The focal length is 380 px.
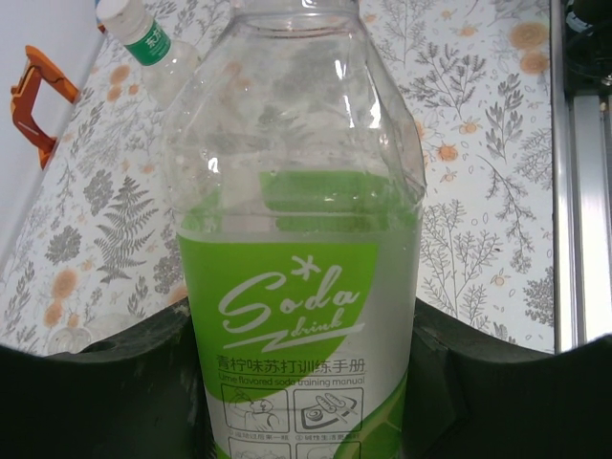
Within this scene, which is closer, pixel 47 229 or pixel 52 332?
pixel 52 332

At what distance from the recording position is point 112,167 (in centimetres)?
55.7

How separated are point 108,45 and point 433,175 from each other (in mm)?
624

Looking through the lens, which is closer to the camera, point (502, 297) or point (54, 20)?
point (502, 297)

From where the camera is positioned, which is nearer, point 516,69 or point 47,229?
point 516,69

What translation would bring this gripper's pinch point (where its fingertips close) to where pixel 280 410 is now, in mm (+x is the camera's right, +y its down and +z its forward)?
(-6, 20, -69)

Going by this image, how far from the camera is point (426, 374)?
0.248ft

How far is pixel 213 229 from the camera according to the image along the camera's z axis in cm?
7.1

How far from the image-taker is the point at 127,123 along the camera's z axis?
22.83 inches

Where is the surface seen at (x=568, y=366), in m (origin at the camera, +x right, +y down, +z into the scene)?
(0.027, 0.014, 0.038)

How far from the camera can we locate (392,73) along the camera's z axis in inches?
18.26

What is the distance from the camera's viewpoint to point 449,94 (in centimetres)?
43.2

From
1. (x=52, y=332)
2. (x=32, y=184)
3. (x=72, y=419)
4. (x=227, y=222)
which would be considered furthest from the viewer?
(x=32, y=184)

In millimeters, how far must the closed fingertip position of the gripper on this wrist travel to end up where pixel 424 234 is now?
266

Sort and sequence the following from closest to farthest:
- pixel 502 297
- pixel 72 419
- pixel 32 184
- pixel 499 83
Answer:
pixel 72 419, pixel 502 297, pixel 499 83, pixel 32 184

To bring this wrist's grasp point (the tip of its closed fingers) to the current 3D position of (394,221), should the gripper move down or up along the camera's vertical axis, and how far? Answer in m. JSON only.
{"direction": "up", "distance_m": 0.020}

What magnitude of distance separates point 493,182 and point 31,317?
1.973ft

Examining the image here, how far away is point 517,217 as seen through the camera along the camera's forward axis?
363 mm

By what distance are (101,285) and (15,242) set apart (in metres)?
0.21

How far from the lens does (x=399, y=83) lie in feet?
1.50

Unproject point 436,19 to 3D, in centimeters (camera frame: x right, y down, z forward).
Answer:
(17.1, -26.9, 47.4)

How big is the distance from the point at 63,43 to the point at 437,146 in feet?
2.18

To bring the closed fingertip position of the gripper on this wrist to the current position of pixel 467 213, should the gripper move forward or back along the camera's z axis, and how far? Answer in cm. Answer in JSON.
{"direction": "forward", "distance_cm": 23.0}

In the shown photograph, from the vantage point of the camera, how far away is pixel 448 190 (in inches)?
15.48

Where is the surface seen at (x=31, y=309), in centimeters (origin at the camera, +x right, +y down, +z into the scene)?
(-37.2, 10.8, 50.8)
